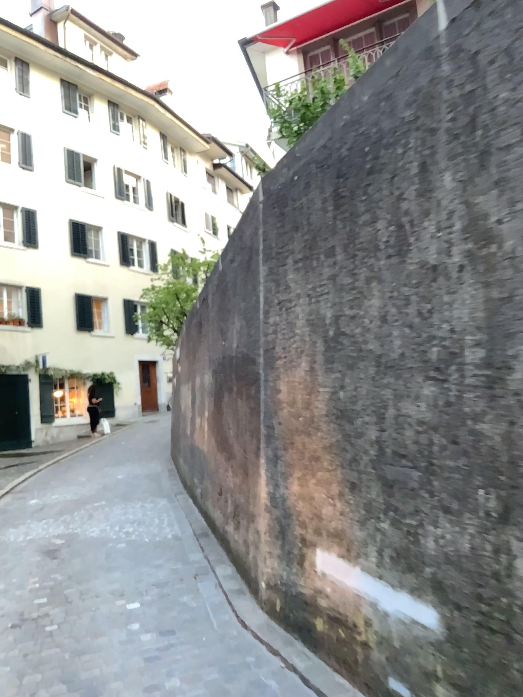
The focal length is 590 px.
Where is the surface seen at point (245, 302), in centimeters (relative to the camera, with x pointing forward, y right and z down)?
(447, -12, -30)

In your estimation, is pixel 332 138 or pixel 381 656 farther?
pixel 332 138

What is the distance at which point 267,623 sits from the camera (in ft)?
11.1

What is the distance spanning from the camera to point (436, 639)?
2172 millimetres

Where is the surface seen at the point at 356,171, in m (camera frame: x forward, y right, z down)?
(2.89, 0.48, -0.84)

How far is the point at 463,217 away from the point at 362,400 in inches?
37.9

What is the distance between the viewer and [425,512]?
2.28 meters

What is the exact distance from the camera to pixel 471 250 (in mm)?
2145

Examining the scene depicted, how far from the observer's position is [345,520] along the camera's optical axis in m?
2.79

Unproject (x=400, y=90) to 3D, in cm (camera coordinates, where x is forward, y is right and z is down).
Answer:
(262, 63, -112)

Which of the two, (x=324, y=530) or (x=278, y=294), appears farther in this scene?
(x=278, y=294)

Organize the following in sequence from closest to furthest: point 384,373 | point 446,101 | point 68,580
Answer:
point 446,101 < point 384,373 < point 68,580

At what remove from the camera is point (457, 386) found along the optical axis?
217 cm

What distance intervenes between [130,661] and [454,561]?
1.94 metres

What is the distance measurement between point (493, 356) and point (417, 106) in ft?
3.84

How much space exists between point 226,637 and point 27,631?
1.28m

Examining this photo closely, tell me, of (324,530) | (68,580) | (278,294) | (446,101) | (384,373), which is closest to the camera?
(446,101)

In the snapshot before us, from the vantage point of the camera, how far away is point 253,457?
3918 millimetres

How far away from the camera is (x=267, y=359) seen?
3.75 m

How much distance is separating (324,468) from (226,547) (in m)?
2.15

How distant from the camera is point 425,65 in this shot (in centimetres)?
247

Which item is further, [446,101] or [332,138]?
[332,138]

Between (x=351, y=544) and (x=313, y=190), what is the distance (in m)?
1.89
